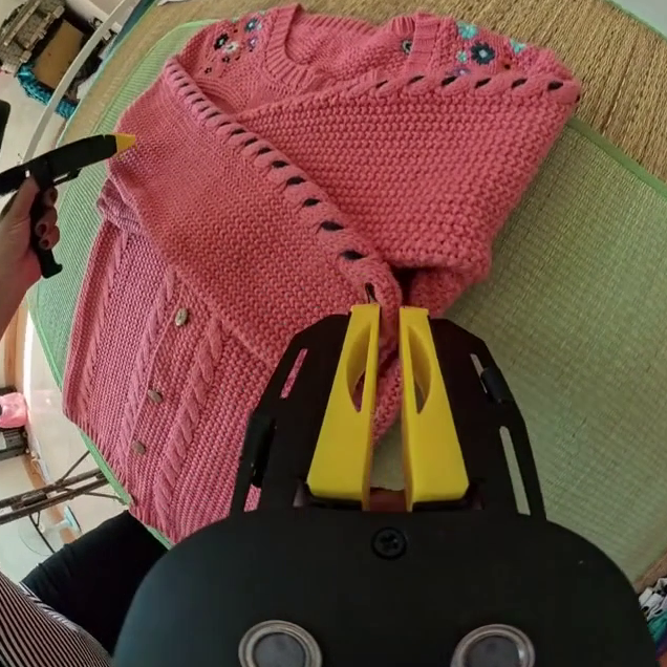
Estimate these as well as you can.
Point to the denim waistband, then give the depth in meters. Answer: not in this picture
Can you measure the green mat @ (619, 299) to the spot at pixel (294, 173)? Answer: 0.263m
